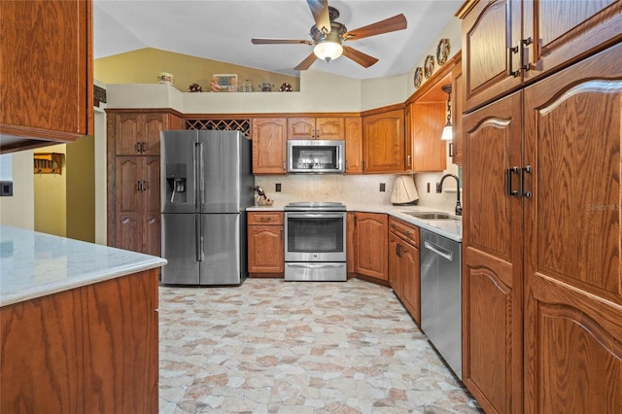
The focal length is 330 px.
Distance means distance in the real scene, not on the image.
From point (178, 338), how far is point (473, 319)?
1.99 meters

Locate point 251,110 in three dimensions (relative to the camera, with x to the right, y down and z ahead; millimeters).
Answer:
(-775, -1254, 4336)

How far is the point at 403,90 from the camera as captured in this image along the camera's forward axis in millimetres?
3859

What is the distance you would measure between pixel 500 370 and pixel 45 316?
1.62 meters

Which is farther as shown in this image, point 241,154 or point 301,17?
point 241,154

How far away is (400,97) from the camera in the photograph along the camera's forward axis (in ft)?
12.7

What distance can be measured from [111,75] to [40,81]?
4.85 meters

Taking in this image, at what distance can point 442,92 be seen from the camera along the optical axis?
3.24 metres

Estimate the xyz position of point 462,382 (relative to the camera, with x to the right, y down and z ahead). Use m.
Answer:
(0.84, 0.97, 1.85)

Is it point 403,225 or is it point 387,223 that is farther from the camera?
point 387,223

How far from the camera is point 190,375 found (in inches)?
76.8

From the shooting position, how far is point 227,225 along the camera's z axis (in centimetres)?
379

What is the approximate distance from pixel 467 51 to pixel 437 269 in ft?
4.14

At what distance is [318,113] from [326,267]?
196cm

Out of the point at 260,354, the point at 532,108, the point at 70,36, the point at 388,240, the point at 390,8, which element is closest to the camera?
the point at 70,36

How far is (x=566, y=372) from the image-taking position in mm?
1030

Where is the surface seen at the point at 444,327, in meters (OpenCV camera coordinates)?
(0.80, 0.72, 2.01)

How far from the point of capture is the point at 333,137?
429cm

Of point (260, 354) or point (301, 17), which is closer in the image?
point (260, 354)

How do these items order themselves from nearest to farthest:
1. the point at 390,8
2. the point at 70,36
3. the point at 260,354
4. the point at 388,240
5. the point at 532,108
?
the point at 70,36, the point at 532,108, the point at 260,354, the point at 390,8, the point at 388,240

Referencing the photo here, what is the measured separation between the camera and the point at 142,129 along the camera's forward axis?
4.06m

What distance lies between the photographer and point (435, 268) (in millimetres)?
2158

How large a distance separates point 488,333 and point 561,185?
0.77 meters
